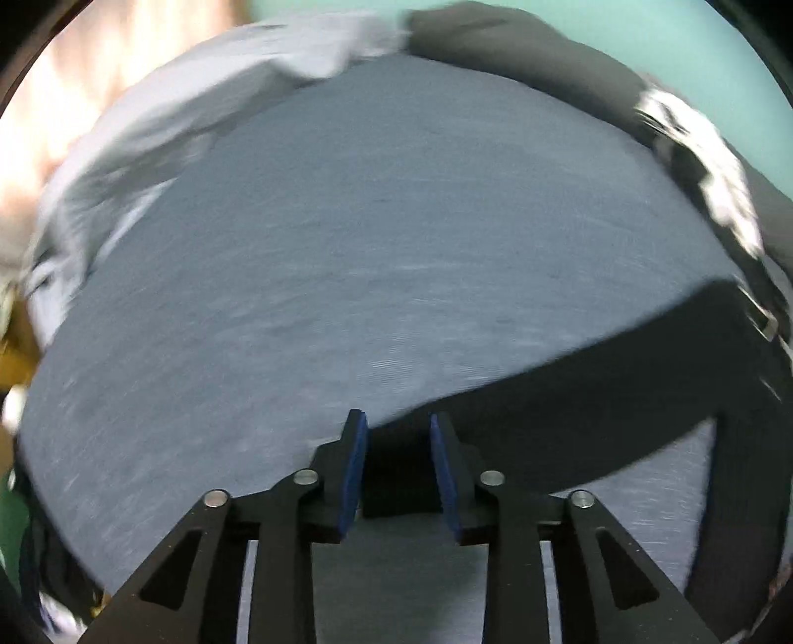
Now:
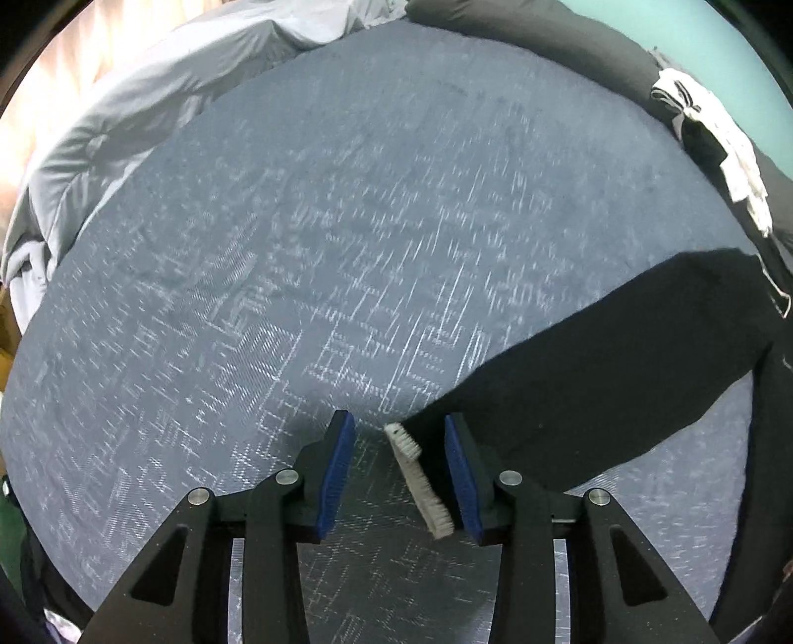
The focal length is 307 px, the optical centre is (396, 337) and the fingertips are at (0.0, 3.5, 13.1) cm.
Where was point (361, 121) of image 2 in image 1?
[360, 158]
